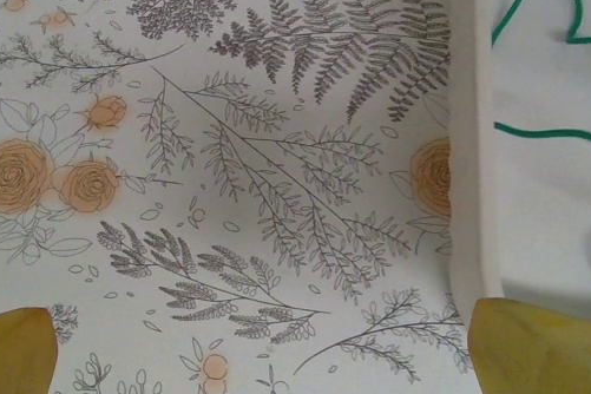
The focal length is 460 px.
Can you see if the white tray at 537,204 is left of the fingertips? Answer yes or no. No.
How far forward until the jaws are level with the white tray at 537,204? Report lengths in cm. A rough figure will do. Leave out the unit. 11
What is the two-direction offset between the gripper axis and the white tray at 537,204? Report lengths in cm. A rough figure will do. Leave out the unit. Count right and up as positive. [13, -4]
